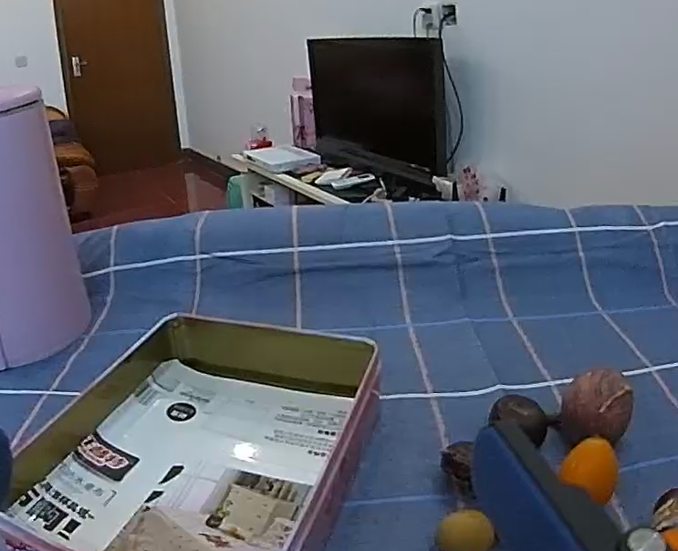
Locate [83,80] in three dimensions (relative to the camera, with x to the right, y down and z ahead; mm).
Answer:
(-1913, -1511, 3766)

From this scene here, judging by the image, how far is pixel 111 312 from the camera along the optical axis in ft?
1.568

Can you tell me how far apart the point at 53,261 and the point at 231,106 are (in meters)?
3.273

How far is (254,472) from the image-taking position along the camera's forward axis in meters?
0.299

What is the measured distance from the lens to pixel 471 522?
0.240 meters

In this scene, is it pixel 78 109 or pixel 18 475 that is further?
pixel 78 109

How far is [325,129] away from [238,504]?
2.095 metres

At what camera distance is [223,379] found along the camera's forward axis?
0.381 metres

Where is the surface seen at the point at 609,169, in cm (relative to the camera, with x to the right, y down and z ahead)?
(73.6, -27.5, 136.0)

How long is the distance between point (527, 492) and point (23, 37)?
174.06 inches

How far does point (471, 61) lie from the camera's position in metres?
1.682

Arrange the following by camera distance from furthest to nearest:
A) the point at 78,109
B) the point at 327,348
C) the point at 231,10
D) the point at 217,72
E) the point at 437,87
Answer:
the point at 78,109 → the point at 217,72 → the point at 231,10 → the point at 437,87 → the point at 327,348

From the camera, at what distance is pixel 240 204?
2675 millimetres

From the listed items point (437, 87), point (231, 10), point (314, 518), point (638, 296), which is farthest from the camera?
point (231, 10)

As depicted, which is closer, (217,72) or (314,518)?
(314,518)

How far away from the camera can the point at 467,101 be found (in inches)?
69.00

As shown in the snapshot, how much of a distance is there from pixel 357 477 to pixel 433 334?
16.5cm

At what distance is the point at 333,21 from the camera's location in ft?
7.380

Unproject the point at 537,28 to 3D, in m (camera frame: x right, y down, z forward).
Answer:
(0.592, -0.689, 1.421)

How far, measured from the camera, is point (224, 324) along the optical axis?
14.43 inches

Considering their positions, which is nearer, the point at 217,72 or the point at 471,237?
the point at 471,237

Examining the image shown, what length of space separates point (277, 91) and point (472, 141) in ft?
4.645

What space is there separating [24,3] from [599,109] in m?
3.925
